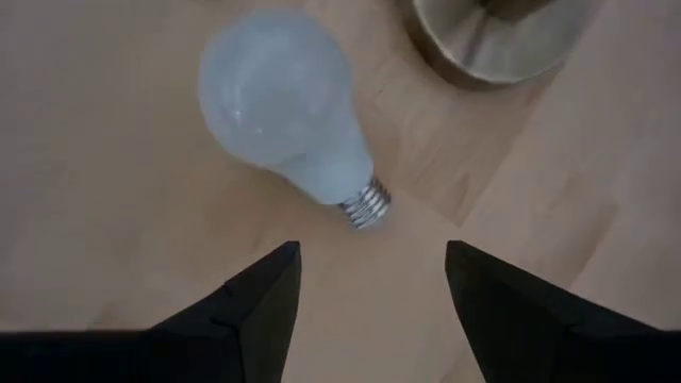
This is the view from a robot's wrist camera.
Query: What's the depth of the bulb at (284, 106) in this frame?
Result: 115 mm
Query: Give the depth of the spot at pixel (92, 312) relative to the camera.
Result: 159 mm
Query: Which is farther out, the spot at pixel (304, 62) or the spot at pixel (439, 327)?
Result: the spot at pixel (439, 327)
